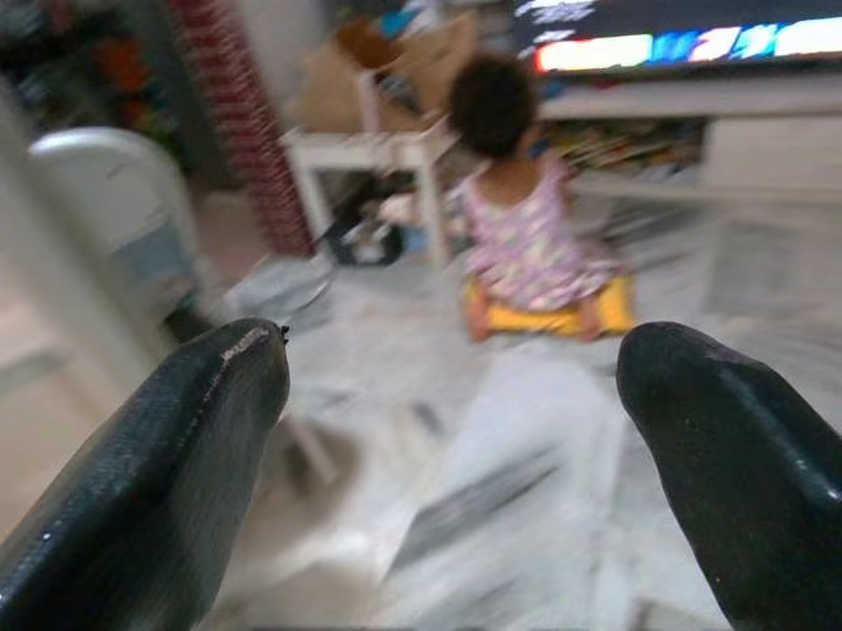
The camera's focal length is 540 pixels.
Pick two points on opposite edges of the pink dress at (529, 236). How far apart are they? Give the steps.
Physical size ≈ 26.2 cm
Opposite edges: (468, 272), (566, 215)
Size in pixels = √((566 - 468)² + (272 - 215)²) = 113 px
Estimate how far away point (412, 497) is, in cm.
96.3
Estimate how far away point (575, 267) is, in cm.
116.5
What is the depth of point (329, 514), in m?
0.97
